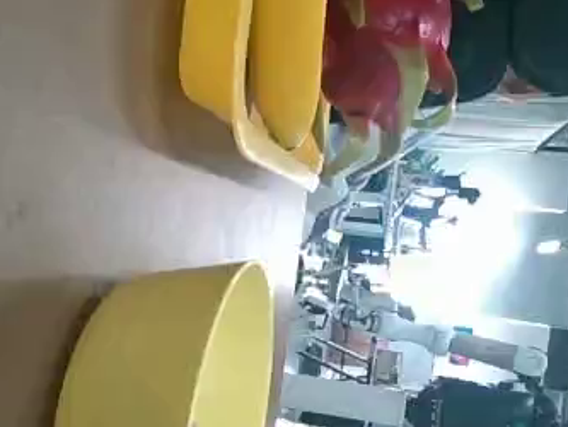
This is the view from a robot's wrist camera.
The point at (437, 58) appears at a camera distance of 15.4 inches.
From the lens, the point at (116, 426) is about 7.0 inches away.
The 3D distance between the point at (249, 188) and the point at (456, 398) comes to 71.3 inches.
